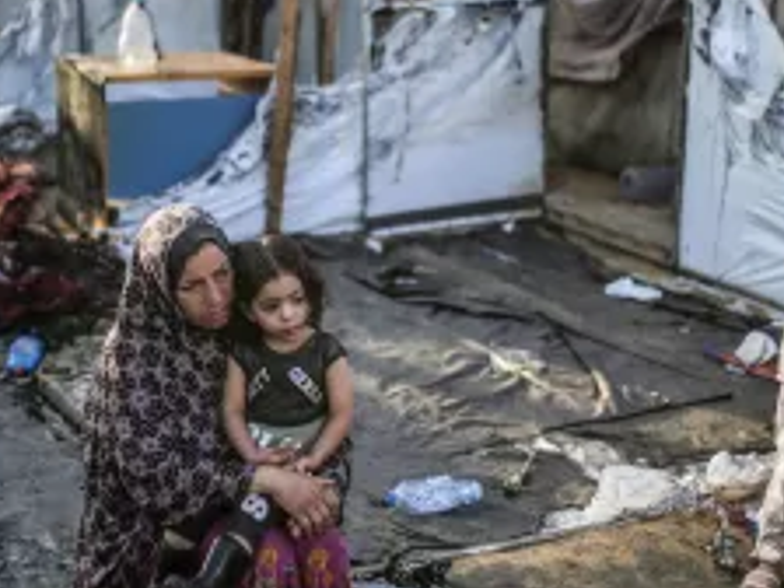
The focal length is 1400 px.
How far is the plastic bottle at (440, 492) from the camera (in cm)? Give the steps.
Edges: (385, 499), (483, 490)
True span ≈ 35.5 cm
Span in pixels = √((483 - 385)² + (499 - 490)²) = 98 px
Distance from the camera = focal length × true span / span in pixels = 1400 × 35.5 / 98 = 507.1 cm
